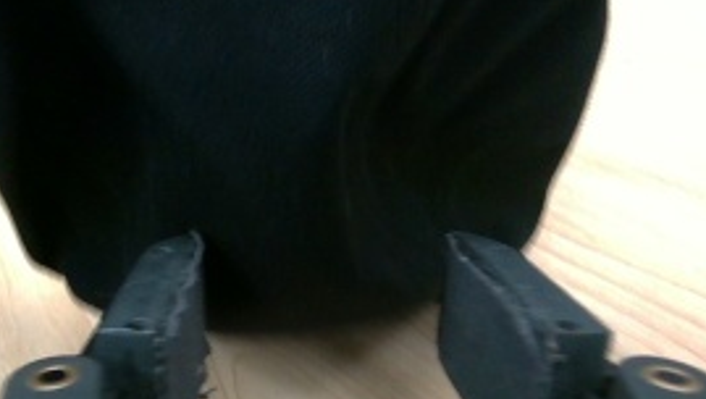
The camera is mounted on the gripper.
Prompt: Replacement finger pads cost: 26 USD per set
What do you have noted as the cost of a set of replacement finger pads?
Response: A set of replacement finger pads costs 26 USD.

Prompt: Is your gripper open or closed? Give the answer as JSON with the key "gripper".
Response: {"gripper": "open"}

Prompt: How far does the camera sit from the spot at pixel <334, 106>?
Response: roughly 10 centimeters

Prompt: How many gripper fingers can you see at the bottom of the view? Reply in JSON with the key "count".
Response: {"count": 2}

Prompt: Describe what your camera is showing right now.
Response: A large piece of dark, fabric-like material hangs in front of my two gripper fingers, above a light wood-grain surface.

Prompt: Does the spot at pixel <284, 95> lie beyond 4.3 centimeters of the camera?
Response: yep

